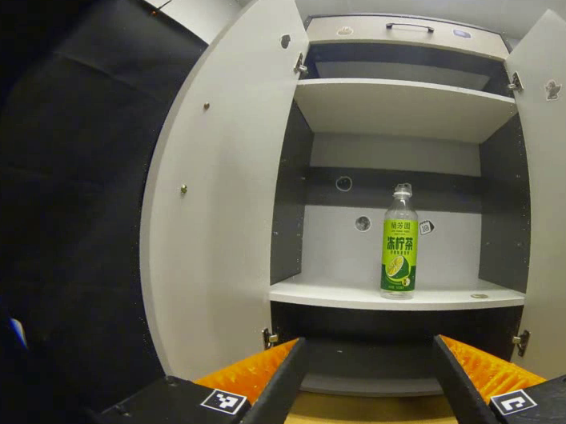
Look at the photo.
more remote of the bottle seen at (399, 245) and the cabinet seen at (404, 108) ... The cabinet.
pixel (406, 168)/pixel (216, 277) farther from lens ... Pixel (406, 168).
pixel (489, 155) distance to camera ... 46 cm.
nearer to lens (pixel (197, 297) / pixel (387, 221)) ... Pixel (197, 297).
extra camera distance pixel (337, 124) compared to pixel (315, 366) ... 19 cm.
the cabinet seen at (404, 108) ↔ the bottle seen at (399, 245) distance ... 35 cm.
